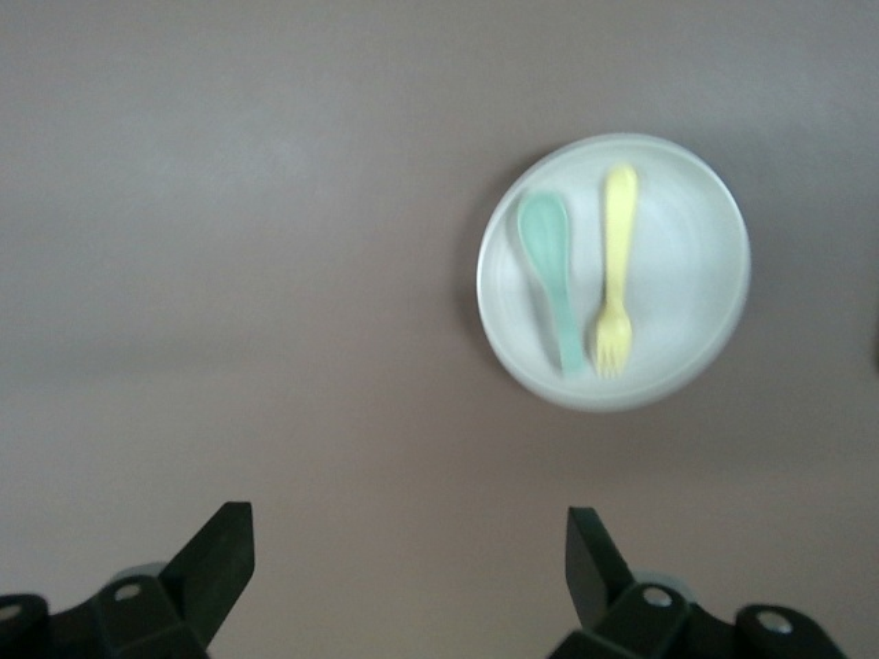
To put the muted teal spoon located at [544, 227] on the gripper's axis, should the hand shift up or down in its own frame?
up
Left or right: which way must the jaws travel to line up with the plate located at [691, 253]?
right
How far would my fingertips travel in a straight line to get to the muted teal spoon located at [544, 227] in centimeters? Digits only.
28.0
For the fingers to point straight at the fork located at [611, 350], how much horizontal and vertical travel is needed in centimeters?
right by 14.3, then up by 2.7
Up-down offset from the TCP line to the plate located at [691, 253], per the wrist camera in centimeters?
up by 10.3
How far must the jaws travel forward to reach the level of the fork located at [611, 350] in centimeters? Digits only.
26.2
